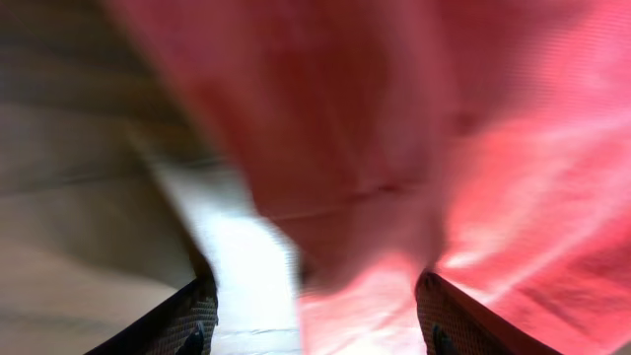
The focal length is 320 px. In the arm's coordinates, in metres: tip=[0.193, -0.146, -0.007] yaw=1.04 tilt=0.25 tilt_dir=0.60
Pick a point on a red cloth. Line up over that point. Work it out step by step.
Red cloth: pixel (415, 118)
Spot straight below the gripper: (311, 277)
Error right in the picture ≈ 0.026 m
Error up in the picture ≈ 0.051 m
Picture right, in the arm's axes = (cos(yaw), sin(yaw)) = (cos(1.04), sin(1.04)) = (0.506, 0.862)
Picture up, in the arm's axes = (-sin(yaw), cos(yaw)) = (-0.862, 0.506)
Move = error right * picture right + error up * picture up = 0.026 * (0.506, 0.862) + 0.051 * (-0.862, 0.506) = (-0.031, 0.048) m
Goal = tip + move = (0.193, -0.146) + (-0.031, 0.048) = (0.162, -0.098) m
Distance to move = sqrt((-0.031)^2 + 0.048^2) = 0.057 m
Already lined up (within 0.02 m)? 0.057 >= 0.02, so no
